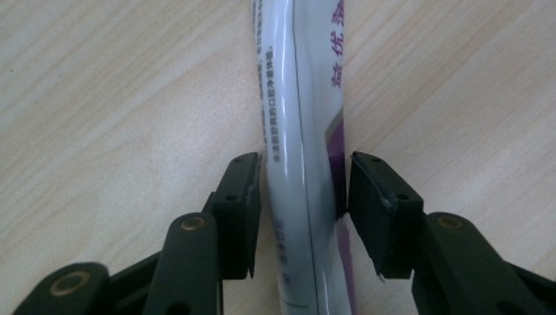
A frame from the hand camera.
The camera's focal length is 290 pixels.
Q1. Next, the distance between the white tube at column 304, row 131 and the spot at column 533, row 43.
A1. 11.1 cm

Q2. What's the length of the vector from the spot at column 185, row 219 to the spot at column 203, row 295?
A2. 2.4 cm

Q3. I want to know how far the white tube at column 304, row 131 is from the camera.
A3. 8.3 cm

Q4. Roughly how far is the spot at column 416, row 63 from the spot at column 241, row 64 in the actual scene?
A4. 7.0 cm

